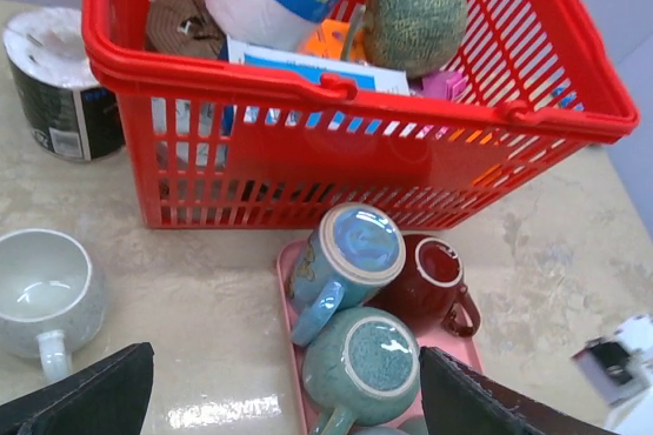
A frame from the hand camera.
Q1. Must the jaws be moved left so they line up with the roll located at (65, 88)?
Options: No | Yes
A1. Yes

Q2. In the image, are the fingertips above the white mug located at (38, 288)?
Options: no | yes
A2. no

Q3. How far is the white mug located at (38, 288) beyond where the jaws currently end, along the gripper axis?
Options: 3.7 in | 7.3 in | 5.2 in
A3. 7.3 in

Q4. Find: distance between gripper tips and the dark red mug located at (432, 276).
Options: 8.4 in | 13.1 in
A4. 13.1 in

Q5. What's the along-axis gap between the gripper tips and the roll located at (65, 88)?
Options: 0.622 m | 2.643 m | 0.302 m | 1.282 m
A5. 0.302 m

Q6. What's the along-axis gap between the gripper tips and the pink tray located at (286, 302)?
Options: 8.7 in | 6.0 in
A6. 8.7 in

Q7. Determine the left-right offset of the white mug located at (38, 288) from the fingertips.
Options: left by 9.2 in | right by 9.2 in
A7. left by 9.2 in

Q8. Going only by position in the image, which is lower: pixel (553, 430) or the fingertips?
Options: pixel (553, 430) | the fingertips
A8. pixel (553, 430)

